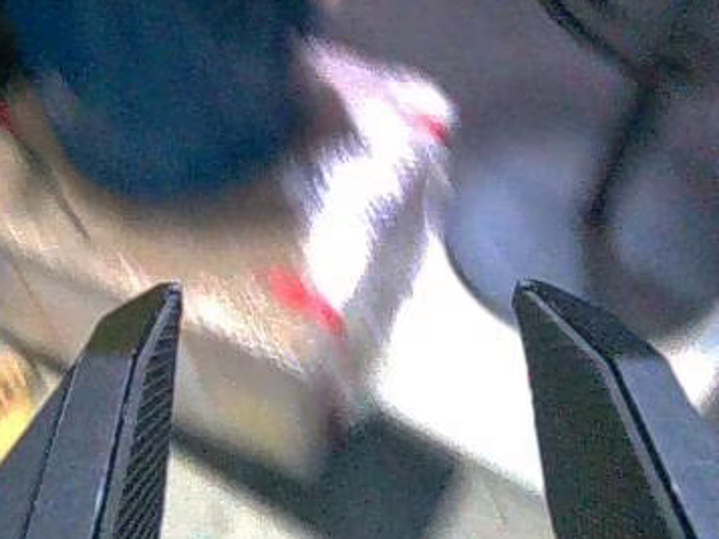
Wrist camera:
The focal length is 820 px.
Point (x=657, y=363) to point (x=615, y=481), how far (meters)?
0.014 meters

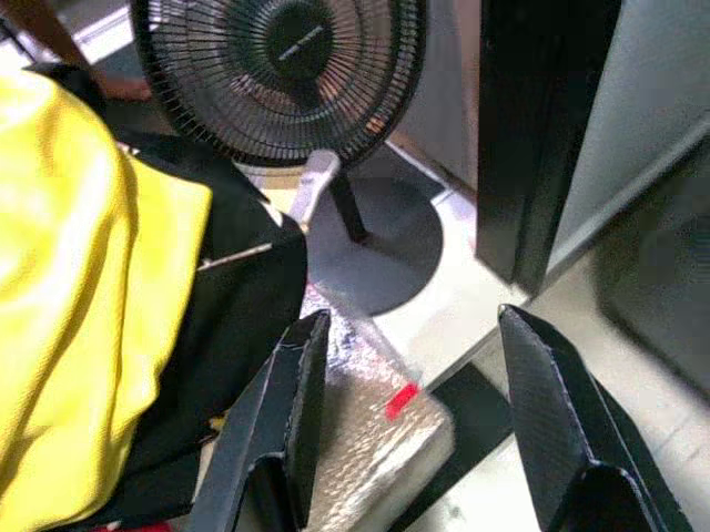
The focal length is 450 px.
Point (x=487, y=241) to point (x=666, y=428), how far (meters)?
0.366 meters

